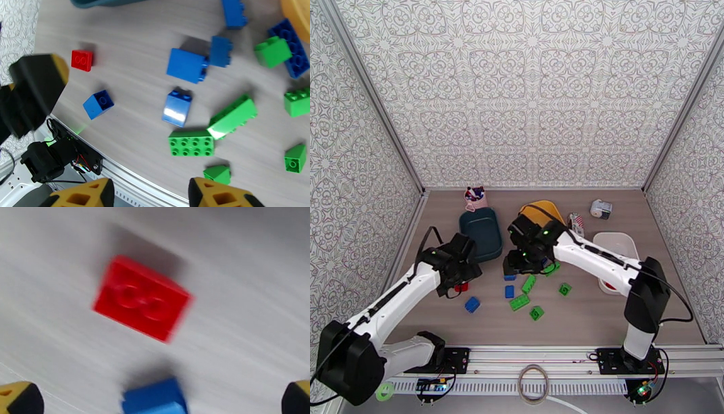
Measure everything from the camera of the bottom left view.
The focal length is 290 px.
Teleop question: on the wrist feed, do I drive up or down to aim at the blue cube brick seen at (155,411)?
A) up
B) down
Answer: B) down
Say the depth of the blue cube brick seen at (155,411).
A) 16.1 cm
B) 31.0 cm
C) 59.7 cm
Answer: A) 16.1 cm
